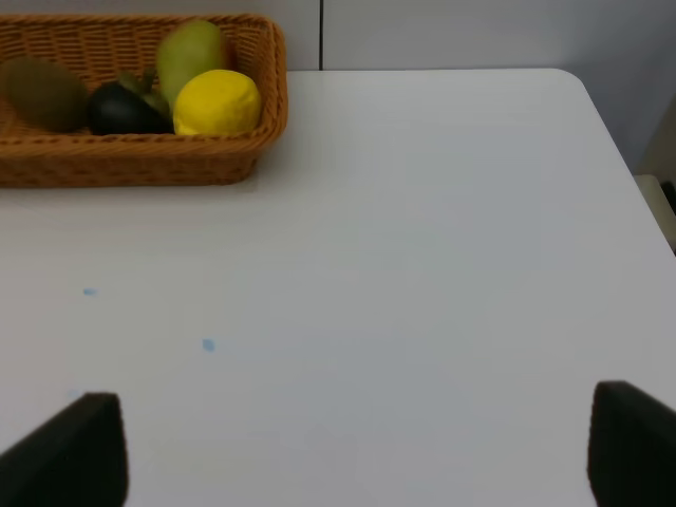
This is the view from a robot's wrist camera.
The spot at pixel [616, 420] nearer to the lens than the spot at pixel [329, 445]? Format: JSON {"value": true}
Could you estimate how far the spot at pixel [196, 162] is from the camera, in m? Format: JSON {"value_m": 0.507}
Camera-to-spot at pixel [494, 87] range, in m? Format: JSON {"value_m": 0.661}
Give me the depth of the spot at pixel [274, 89]. Give it in m. Format: JSON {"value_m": 0.533}
I'm wondering how far the spot at pixel [494, 87] is from the spot at pixel [329, 445]. Give it in m. Format: JSON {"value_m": 0.433}
